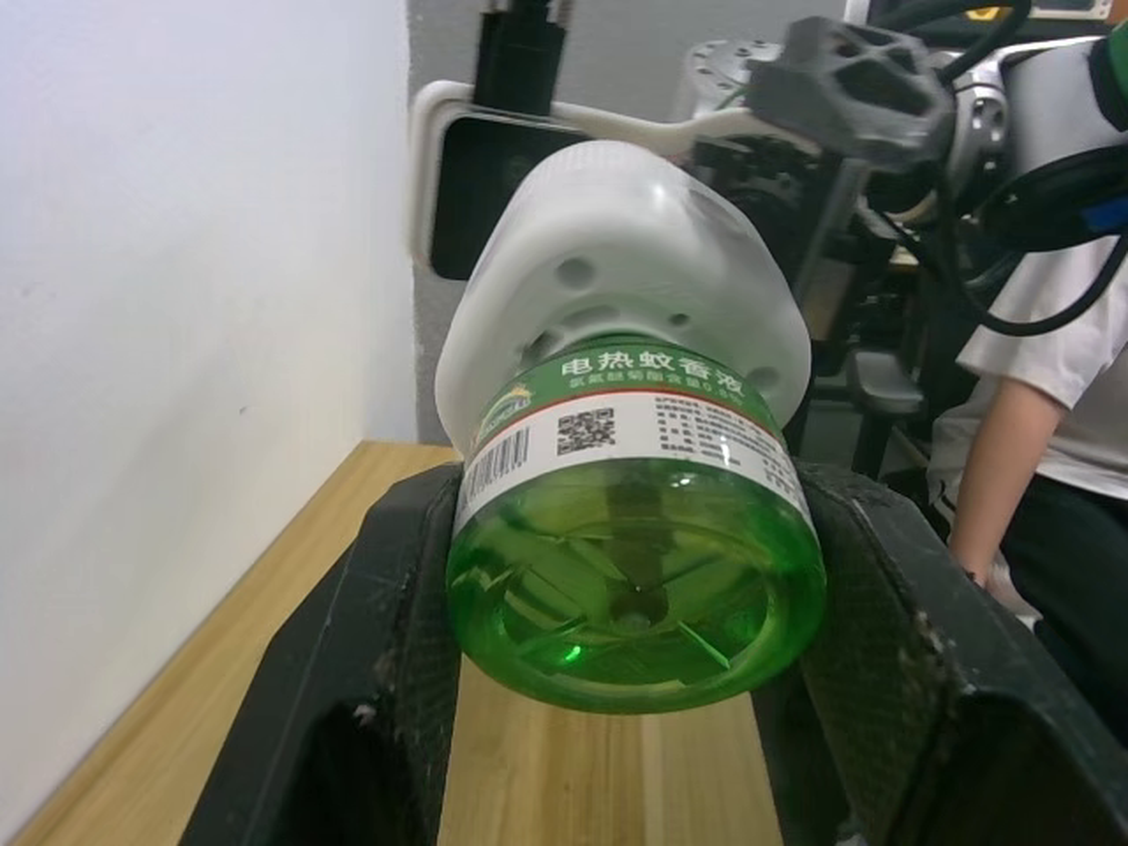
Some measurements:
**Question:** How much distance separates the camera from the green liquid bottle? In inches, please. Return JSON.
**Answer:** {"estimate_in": 2.9}

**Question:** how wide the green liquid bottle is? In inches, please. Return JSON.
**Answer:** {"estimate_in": 1.5}

